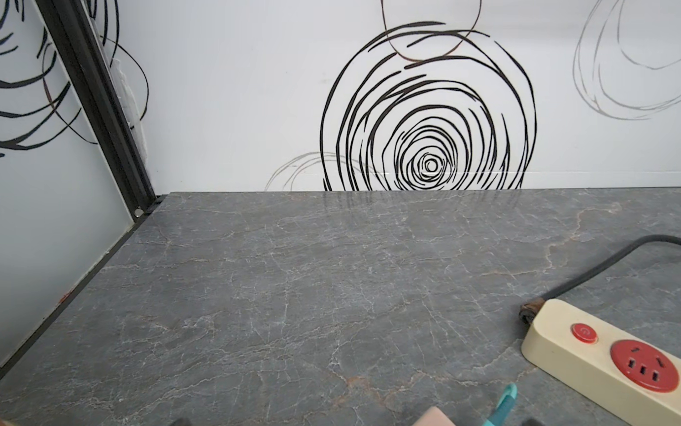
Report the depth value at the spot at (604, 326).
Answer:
About 22.6cm.
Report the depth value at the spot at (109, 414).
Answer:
About 22.2cm.
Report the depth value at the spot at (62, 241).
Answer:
About 39.1cm.
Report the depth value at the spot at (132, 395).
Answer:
About 23.3cm.
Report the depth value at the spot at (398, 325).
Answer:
About 27.4cm.
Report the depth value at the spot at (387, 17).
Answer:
About 43.1cm.
